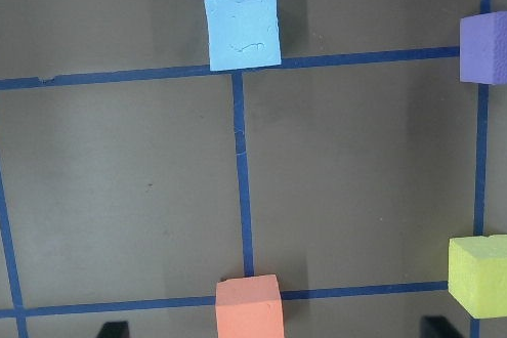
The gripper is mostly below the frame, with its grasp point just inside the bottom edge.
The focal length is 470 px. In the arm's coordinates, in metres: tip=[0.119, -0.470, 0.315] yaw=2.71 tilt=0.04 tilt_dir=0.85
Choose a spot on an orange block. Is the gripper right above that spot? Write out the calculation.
Orange block: at (249, 305)
Spot straight below the gripper: (253, 175)
Error right in the image ≈ -0.005 m
Error up in the image ≈ -0.113 m
Image right, in the arm's axes = (cos(yaw), sin(yaw)) = (cos(2.71), sin(2.71)) = (-0.908, 0.418)
Image up, in the arm's axes = (-sin(yaw), cos(yaw)) = (-0.418, -0.908)
Move = error right * image right + error up * image up = -0.005 * (-0.908, 0.418) + (-0.113) * (-0.418, -0.908) = (0.052, 0.101) m
New position = tip + move = (0.119, -0.470) + (0.052, 0.101) = (0.171, -0.369) m
Distance to move = sqrt(0.052^2 + 0.101^2) = 0.114 m
Lined up (within 0.02 m)? 0.114 >= 0.02, so no
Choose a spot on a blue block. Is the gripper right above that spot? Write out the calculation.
Blue block: at (242, 19)
Spot straight below the gripper: (253, 175)
Error right in the image ≈ -0.009 m
Error up in the image ≈ 0.141 m
Image right, in the arm's axes = (cos(yaw), sin(yaw)) = (cos(2.71), sin(2.71)) = (-0.908, 0.418)
Image up, in the arm's axes = (-sin(yaw), cos(yaw)) = (-0.418, -0.908)
Move = error right * image right + error up * image up = -0.009 * (-0.908, 0.418) + 0.141 * (-0.418, -0.908) = (-0.051, -0.132) m
New position = tip + move = (0.119, -0.470) + (-0.051, -0.132) = (0.068, -0.602) m
Distance to move = sqrt((-0.051)^2 + (-0.132)^2) = 0.142 m
Lined up (within 0.02 m)? 0.142 >= 0.02, so no
